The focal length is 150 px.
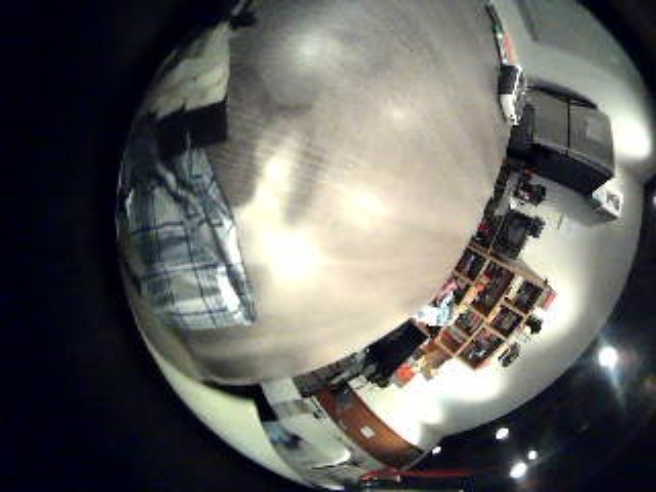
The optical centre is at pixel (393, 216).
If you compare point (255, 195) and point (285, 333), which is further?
point (285, 333)

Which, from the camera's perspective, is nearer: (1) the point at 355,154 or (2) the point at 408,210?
(1) the point at 355,154

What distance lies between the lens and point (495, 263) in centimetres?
168.3

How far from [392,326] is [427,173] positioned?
41.3cm

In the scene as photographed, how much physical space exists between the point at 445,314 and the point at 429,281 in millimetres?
1182

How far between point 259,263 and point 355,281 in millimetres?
122

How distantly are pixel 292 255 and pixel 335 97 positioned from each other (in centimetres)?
13.6

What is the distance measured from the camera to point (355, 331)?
25.1cm

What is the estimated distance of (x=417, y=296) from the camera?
0.39 m

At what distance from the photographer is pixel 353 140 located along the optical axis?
0.393 feet

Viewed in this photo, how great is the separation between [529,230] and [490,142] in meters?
1.68

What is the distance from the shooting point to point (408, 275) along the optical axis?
295 millimetres

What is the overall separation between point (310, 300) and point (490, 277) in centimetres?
215.3

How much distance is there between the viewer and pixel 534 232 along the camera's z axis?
1.33 meters

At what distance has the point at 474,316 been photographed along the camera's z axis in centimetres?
164.0

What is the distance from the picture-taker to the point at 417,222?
23.4cm

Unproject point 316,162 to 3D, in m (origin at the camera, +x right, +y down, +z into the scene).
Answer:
(-0.059, -0.041, 0.108)

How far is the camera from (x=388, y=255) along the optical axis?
8.60 inches

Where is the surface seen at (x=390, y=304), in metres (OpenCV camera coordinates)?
(-0.006, 0.184, 0.296)

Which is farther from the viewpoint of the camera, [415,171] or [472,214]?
[472,214]

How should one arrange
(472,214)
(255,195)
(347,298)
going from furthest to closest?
(472,214), (347,298), (255,195)

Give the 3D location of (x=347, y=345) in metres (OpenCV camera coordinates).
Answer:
(-0.097, 0.272, 0.256)

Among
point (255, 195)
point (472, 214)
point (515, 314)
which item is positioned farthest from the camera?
point (515, 314)
